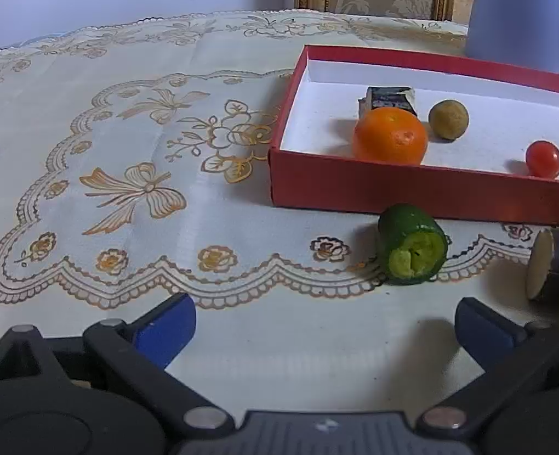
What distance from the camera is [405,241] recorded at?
16.2 centimetres

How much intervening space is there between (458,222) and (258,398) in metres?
0.138

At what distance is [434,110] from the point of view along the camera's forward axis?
0.256 meters

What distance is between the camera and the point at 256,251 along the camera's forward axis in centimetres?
19.0

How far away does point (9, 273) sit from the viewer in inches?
6.95

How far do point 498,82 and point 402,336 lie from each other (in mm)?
283

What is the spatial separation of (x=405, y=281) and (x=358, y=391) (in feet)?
0.186

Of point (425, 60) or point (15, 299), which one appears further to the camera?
point (425, 60)

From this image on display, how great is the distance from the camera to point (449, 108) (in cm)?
25.0

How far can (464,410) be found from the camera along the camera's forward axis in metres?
0.062

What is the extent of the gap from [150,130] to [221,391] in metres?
0.207

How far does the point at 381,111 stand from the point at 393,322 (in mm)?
124

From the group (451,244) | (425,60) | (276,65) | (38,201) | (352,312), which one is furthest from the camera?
(276,65)

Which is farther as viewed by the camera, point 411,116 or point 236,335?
point 411,116

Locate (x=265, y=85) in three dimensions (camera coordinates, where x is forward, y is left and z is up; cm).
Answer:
(34.5, 1.4, 12.4)

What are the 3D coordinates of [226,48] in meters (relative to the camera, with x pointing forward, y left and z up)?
(0.435, 0.064, 0.203)

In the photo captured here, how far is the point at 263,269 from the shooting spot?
181mm

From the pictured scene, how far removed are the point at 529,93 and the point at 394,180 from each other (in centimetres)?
23.8

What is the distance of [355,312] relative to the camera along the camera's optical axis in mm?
162

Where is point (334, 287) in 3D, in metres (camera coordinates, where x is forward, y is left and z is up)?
(0.173, -0.023, -0.026)

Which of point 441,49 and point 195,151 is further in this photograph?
point 441,49

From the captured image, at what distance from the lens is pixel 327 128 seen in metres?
0.278

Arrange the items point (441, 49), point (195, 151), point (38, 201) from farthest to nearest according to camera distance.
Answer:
point (441, 49)
point (195, 151)
point (38, 201)
